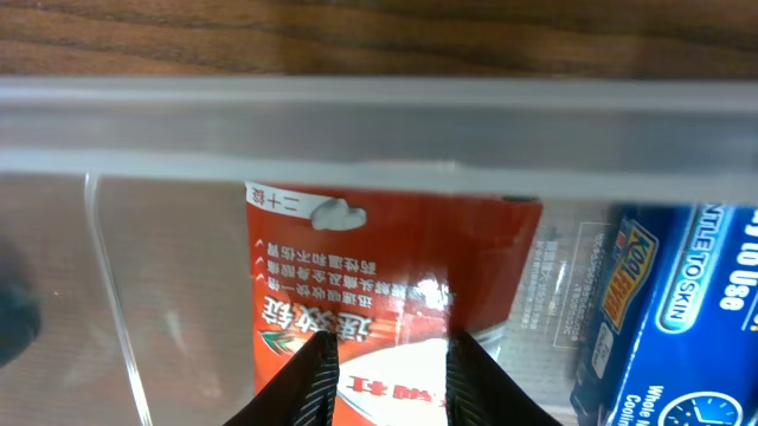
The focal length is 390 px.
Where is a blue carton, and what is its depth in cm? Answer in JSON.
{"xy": [667, 374], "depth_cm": 10.1}
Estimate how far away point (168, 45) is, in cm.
12.0
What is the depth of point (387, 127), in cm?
12.2
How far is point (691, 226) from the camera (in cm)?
8.8
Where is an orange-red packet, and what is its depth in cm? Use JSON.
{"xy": [385, 266], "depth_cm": 9.1}
